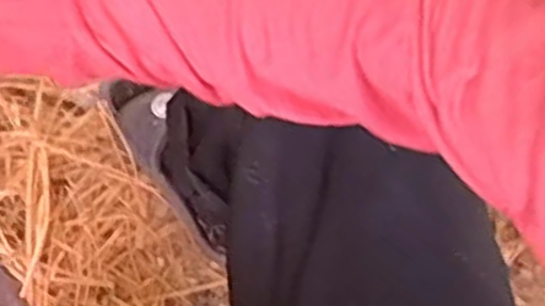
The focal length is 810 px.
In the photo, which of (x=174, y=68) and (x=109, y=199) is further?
(x=109, y=199)

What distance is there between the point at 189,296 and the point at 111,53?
0.548 metres

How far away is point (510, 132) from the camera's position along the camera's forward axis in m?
0.323

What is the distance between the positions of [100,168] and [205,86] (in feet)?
1.750

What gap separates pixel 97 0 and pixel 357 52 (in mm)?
117

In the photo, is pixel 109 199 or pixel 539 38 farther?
pixel 109 199

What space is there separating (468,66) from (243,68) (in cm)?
9.8

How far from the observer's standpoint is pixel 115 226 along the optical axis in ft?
2.909

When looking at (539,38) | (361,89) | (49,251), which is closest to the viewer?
(539,38)

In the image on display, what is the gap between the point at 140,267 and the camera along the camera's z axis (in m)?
0.880

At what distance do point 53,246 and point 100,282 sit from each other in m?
0.062

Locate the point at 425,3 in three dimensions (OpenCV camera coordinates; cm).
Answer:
(6.1, -6.0, 34.3)

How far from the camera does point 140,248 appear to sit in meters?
0.886

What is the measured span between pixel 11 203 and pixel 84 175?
3.35 inches

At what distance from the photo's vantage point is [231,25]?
1.200 feet

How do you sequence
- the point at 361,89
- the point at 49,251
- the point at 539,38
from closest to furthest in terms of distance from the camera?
the point at 539,38, the point at 361,89, the point at 49,251

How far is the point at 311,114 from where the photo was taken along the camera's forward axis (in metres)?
0.390

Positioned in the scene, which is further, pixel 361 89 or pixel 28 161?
pixel 28 161

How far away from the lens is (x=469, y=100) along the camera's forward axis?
336 millimetres

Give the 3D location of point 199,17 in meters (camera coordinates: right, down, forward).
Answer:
(-0.033, -0.060, 0.366)

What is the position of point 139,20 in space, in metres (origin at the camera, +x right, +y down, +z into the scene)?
(-0.060, -0.059, 0.365)

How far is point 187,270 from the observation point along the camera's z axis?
0.891 meters

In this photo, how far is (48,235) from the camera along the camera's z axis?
0.834 m
